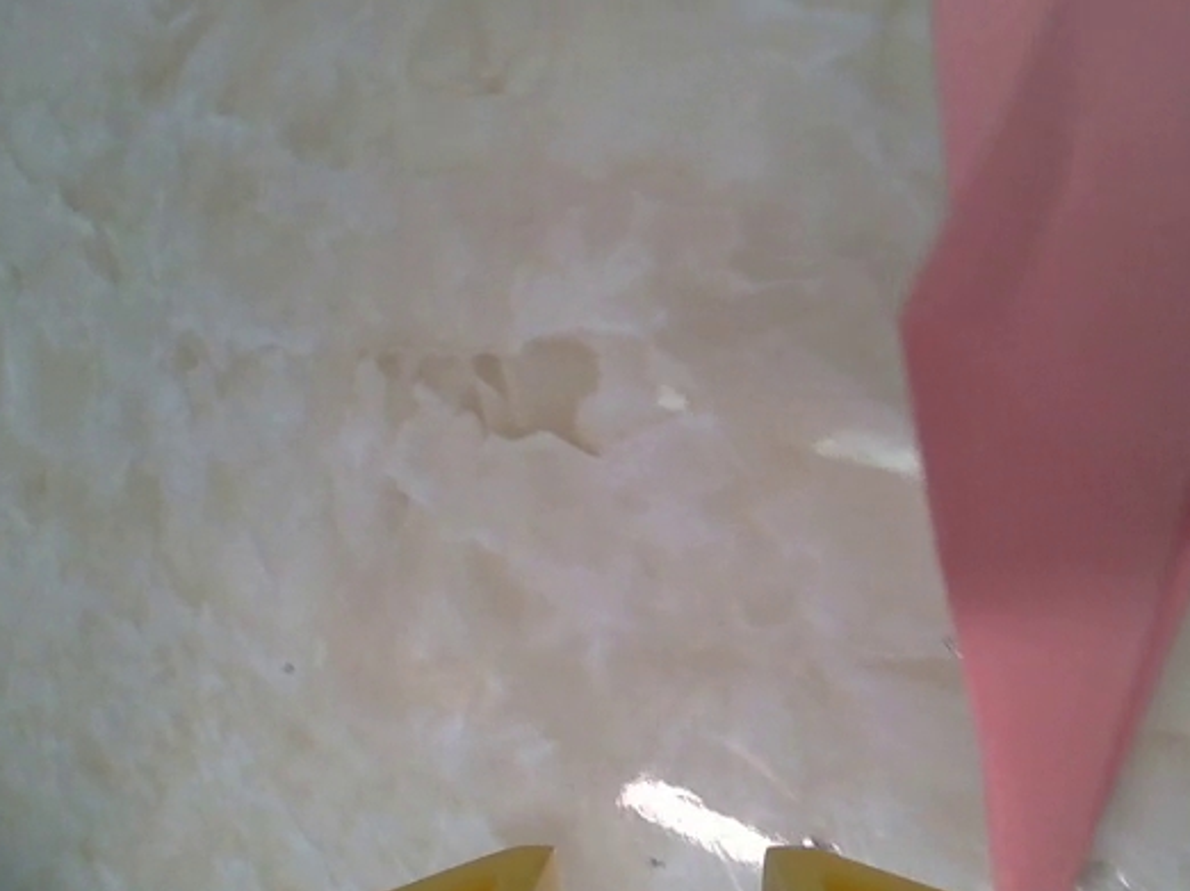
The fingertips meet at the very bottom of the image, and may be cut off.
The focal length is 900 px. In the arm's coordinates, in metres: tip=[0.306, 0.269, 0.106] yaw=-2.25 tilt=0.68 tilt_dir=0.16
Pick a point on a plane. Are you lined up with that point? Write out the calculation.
Plane: at (1102, 427)
Spot straight below the gripper: (912, 720)
Offset right in the picture ≈ 0.034 m
Offset up in the picture ≈ 0.055 m
Picture right, in the arm's axes = (cos(yaw), sin(yaw)) = (cos(-2.25), sin(-2.25)) = (-0.628, -0.778)
Picture up, in the arm's axes = (-sin(yaw), cos(yaw)) = (0.778, -0.628)
Move = offset right · picture right + offset up · picture up = 0.034 · (-0.628, -0.778) + 0.055 · (0.778, -0.628) = (0.021, -0.061) m
Target = tip + move = (0.306, 0.269) + (0.021, -0.061) = (0.327, 0.208) m
Length of the move = √(0.021² + (-0.061)²) = 0.065 m
Lined up (within 0.02 m)? 0.065 ≥ 0.02, so no
